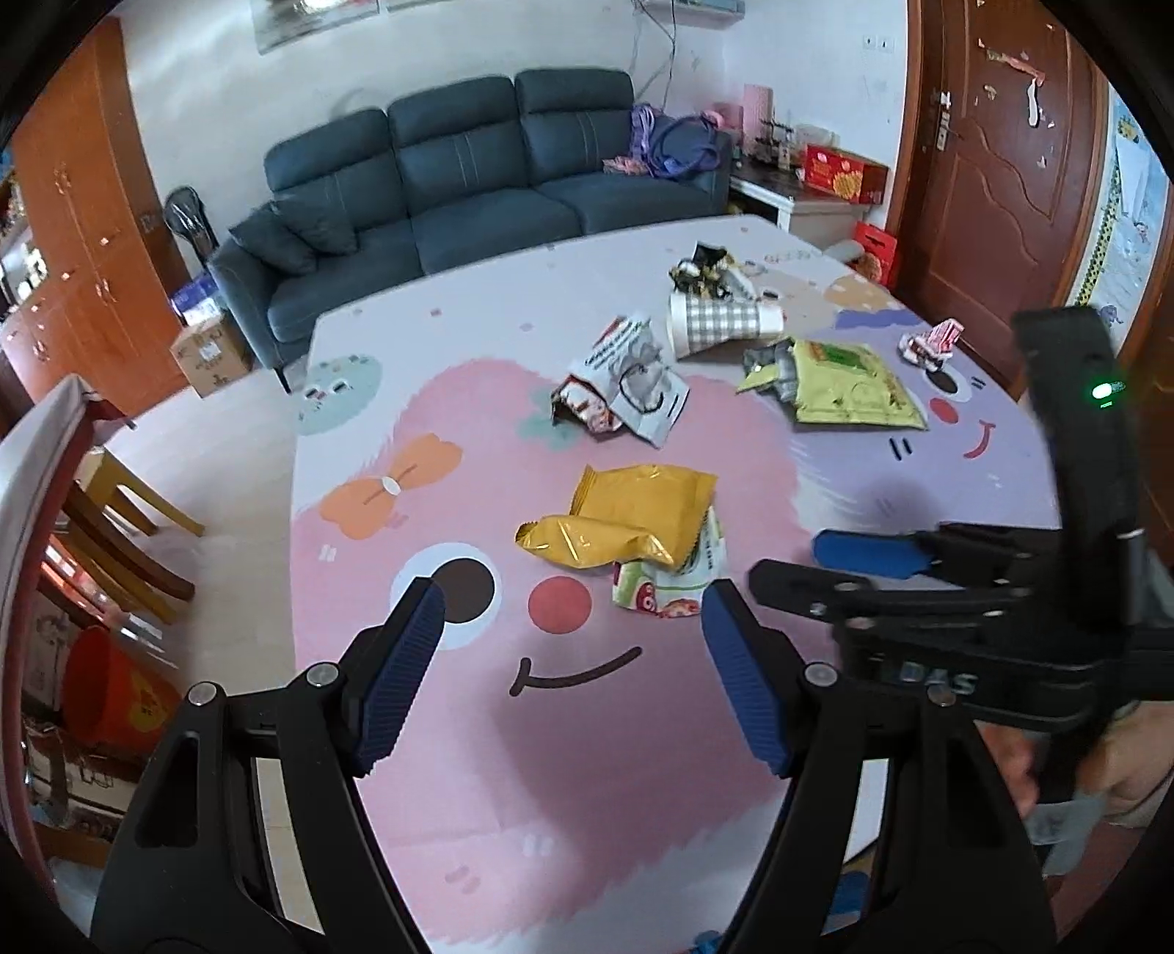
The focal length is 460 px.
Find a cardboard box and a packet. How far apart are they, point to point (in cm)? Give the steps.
Cardboard box: pixel (833, 170), depth ≈ 171.3 cm
Packet: pixel (646, 511), depth ≈ 25.0 cm
Gap in the image plane ≈ 204.8 cm
Depth gap = 171.3 - 25.0 = 146.3 cm
Straight-line distance = √(gap in the image plane² + depth gap²) = √(204.8² + 146.3²) = 251.7 cm
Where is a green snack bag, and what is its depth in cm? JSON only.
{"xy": [845, 382], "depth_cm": 32.9}
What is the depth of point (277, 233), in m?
1.398
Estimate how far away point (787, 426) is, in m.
0.351
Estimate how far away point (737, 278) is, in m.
0.432
